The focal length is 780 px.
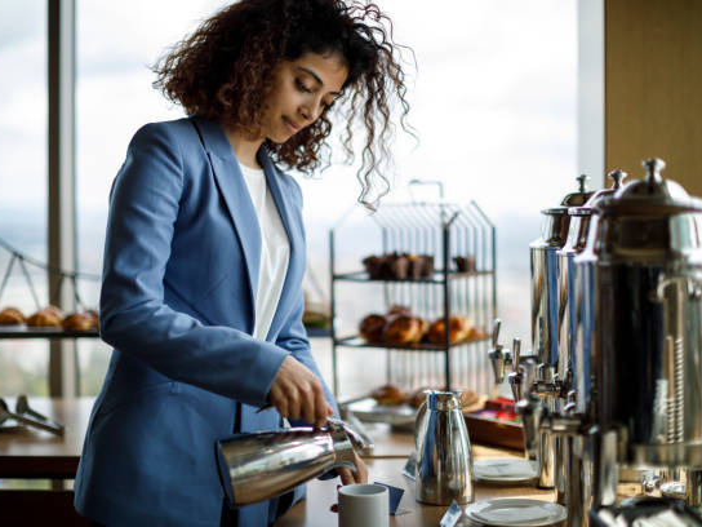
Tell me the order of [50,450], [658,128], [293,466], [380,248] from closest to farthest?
1. [293,466]
2. [50,450]
3. [658,128]
4. [380,248]

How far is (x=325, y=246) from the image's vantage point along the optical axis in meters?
3.50

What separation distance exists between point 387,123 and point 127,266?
797mm

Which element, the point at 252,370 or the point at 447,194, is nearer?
the point at 252,370

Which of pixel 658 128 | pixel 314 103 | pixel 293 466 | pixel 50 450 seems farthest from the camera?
pixel 658 128

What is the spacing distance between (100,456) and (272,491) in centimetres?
38

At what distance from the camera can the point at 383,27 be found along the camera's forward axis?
64.3 inches

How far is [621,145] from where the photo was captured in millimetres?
2687

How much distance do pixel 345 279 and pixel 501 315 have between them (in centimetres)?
96

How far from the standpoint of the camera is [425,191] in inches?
151

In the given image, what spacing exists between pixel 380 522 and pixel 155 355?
41 centimetres

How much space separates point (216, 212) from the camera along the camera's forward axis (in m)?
1.33

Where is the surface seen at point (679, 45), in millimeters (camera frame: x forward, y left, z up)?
(2620, -1088, 720)

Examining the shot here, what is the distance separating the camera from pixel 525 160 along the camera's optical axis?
335 cm

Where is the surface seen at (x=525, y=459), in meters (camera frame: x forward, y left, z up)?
(1.81, -0.40, -0.45)

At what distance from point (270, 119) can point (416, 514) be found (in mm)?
758

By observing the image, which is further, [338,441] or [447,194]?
[447,194]

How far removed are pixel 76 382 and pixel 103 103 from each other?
132 cm

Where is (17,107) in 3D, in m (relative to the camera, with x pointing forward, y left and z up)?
(3.57, 1.53, 0.71)

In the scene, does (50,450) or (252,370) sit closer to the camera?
(252,370)

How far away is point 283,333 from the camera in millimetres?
1535

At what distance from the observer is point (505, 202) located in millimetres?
3365

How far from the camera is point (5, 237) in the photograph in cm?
358
